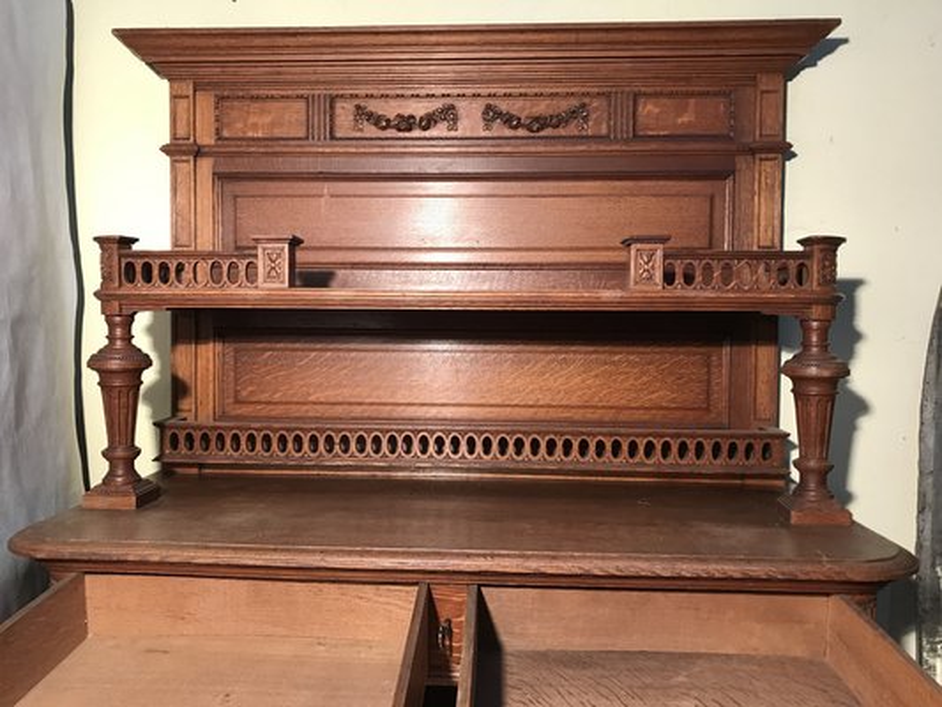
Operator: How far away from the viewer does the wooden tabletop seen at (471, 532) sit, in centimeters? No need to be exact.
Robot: roughly 154 centimeters
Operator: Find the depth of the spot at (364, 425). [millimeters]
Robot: roughly 1888 millimeters
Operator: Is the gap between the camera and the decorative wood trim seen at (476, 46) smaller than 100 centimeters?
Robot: nope
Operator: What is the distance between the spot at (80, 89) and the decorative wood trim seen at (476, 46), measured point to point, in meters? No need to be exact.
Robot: roughly 0.83 meters
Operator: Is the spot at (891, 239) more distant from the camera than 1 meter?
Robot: yep
